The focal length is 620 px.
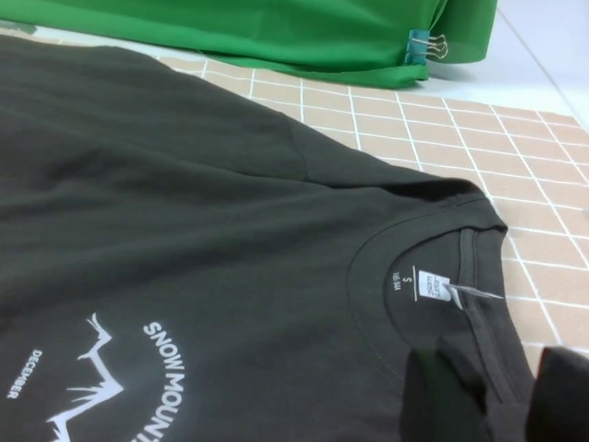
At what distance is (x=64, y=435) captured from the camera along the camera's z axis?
253 millimetres

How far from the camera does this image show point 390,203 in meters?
0.426

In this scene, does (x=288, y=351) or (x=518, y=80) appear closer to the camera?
(x=288, y=351)

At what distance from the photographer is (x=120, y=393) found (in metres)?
0.274

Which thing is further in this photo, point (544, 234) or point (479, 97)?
point (479, 97)

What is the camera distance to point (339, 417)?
0.920 ft

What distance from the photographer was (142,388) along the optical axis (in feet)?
0.911

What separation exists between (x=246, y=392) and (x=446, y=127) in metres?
0.352

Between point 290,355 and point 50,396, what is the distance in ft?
0.369

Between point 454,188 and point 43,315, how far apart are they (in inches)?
11.25

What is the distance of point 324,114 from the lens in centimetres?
55.2

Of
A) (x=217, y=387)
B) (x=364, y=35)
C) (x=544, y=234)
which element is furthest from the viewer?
(x=364, y=35)

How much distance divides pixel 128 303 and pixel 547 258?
10.36 inches

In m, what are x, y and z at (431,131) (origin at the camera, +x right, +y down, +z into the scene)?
(0.117, -0.077, 0.544)

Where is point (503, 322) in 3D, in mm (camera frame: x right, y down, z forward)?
(113, 55, 344)

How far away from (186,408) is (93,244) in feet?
0.411

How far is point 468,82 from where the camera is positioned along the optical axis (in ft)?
2.126

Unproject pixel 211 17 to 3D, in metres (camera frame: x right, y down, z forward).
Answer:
(-0.082, -0.202, 0.619)

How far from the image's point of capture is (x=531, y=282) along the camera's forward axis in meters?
0.383

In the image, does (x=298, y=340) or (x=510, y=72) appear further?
(x=510, y=72)

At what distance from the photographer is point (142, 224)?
37.3 centimetres

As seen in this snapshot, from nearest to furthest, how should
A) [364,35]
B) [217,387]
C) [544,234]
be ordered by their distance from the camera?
1. [217,387]
2. [544,234]
3. [364,35]

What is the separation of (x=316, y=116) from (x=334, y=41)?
0.117m
